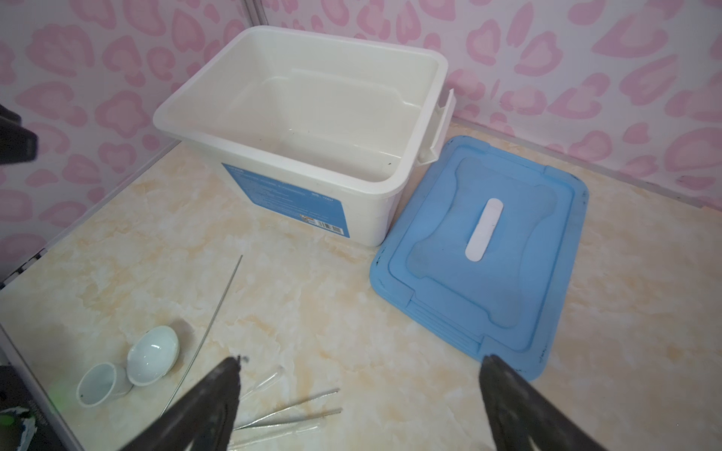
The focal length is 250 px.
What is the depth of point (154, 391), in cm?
32.4
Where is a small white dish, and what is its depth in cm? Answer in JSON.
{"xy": [154, 353], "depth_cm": 34.0}
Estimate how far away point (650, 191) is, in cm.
42.1
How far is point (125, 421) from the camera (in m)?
0.311
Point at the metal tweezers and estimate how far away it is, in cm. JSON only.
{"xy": [337, 410], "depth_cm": 30.1}
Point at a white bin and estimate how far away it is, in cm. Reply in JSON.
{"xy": [312, 116], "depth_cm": 48.8}
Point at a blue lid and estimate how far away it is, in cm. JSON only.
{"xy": [490, 304], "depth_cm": 33.2}
